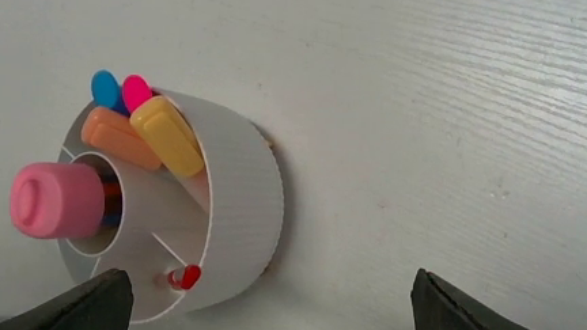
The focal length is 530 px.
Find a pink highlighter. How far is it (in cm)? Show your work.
Pixel: (59, 201)
Edges: (10, 200), (108, 200)
Apparent size = 108 - 10 = 98 px
Actual size ≈ 5.1 cm
Distance from the camera = focal length · actual size / apparent size = 530 · 5.1 / 98 = 27.6 cm
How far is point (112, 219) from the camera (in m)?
0.303
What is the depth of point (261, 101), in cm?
38.8
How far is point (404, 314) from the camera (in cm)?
33.4
